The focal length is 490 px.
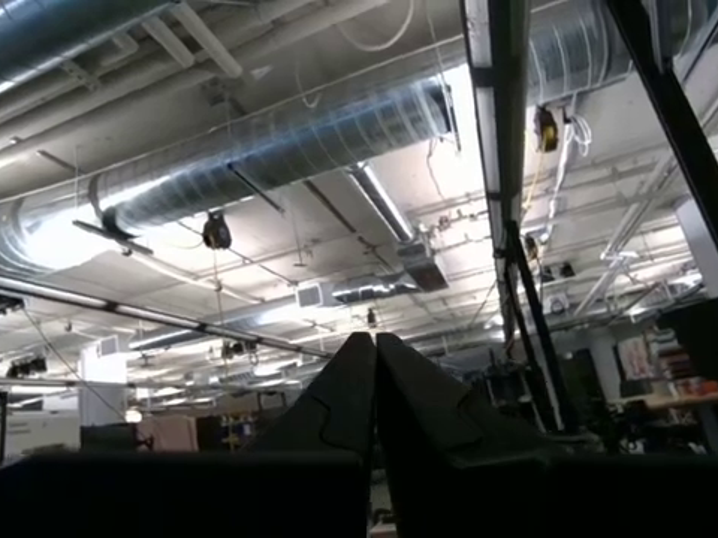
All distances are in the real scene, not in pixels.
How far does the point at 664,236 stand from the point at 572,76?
11.789ft

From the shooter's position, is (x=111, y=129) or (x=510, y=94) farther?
(x=111, y=129)

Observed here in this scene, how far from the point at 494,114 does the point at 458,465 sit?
2.11 meters

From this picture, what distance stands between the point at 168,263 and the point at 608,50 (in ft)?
11.81

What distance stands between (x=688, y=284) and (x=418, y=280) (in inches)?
109.74

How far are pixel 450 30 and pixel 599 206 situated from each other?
272.1 cm

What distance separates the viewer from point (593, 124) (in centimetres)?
350.6

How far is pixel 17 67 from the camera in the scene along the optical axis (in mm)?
1647

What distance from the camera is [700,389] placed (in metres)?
3.48

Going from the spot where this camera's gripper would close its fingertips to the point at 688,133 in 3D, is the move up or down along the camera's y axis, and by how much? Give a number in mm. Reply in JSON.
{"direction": "up", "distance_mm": 214}

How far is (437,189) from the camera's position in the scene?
3.82m

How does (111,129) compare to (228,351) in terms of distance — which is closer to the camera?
(111,129)

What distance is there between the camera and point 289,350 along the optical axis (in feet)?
17.43

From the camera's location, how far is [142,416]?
15.885 feet

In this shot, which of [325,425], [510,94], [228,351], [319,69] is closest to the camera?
[325,425]

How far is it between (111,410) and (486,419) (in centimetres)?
549.5

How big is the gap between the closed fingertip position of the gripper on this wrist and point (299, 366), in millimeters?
5347

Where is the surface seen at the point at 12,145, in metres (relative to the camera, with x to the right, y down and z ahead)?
(-1.965, -0.701, 2.629)

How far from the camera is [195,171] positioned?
2.61 meters

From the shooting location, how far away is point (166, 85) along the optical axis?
235.1cm

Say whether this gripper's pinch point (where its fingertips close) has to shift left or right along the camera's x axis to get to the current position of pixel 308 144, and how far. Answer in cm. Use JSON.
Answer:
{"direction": "left", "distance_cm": 26.5}

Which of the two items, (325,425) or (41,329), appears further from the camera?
(41,329)

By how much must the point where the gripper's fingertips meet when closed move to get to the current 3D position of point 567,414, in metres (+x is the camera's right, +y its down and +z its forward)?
(0.780, 0.530, 1.748)

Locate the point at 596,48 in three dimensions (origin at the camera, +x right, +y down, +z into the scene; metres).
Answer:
(1.021, -0.953, 2.140)

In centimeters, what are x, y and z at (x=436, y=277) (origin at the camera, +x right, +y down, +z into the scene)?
(77.1, 8.4, 495.8)

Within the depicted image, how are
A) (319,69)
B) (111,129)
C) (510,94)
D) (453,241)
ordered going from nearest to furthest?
(510,94) → (319,69) → (111,129) → (453,241)

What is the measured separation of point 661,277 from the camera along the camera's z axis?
5.20m
